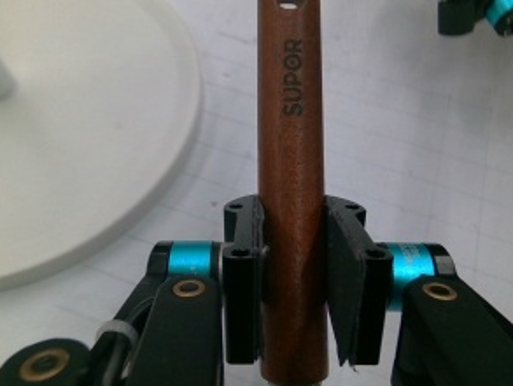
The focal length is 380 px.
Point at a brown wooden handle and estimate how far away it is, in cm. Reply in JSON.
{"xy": [291, 107], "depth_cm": 10.2}
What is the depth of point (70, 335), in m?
0.15
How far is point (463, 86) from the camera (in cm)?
22.0
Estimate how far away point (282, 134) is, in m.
0.10
